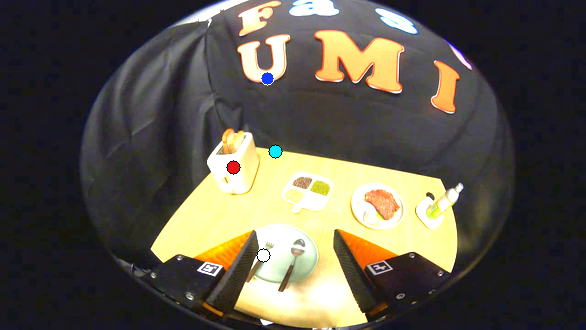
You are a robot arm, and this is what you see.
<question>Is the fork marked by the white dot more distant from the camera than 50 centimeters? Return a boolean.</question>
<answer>false</answer>
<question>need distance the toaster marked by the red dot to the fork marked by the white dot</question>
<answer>31.1 centimeters</answer>
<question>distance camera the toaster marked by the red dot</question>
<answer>43.2 centimeters</answer>
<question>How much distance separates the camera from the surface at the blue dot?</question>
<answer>56.8 centimeters</answer>
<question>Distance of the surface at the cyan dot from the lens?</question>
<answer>79.9 centimeters</answer>
